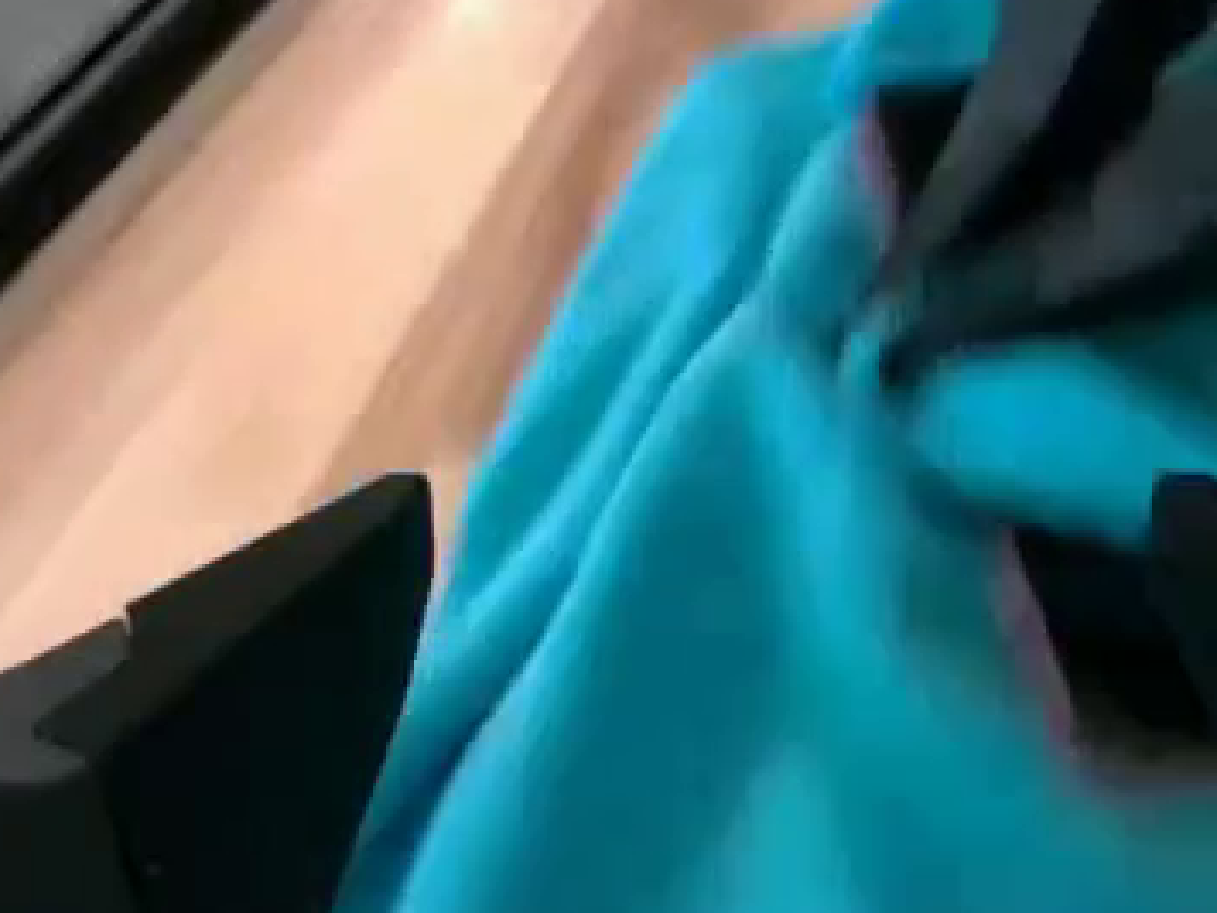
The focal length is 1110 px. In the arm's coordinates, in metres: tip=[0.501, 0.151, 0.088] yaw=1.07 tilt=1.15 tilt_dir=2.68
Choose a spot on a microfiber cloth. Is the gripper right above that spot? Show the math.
Microfiber cloth: pixel (729, 740)
Where the gripper would land: (811, 821)
Gap right in the image ≈ -0.012 m
Gap up in the image ≈ 0.013 m
Image right, in the arm's axes = (cos(yaw), sin(yaw)) = (cos(1.07), sin(1.07)) = (0.480, 0.877)
Image up, in the arm's axes = (-sin(yaw), cos(yaw)) = (-0.877, 0.480)
Move = gap right × image right + gap up × image up = -0.012 × (0.480, 0.877) + 0.013 × (-0.877, 0.480) = (-0.017, -0.004) m
Goal = tip + move = (0.501, 0.151) + (-0.017, -0.004) = (0.484, 0.147) m
Length of the move = √((-0.017)² + (-0.004)²) = 0.017 m
Lined up (within 0.02 m)? 0.017 < 0.02, so yes
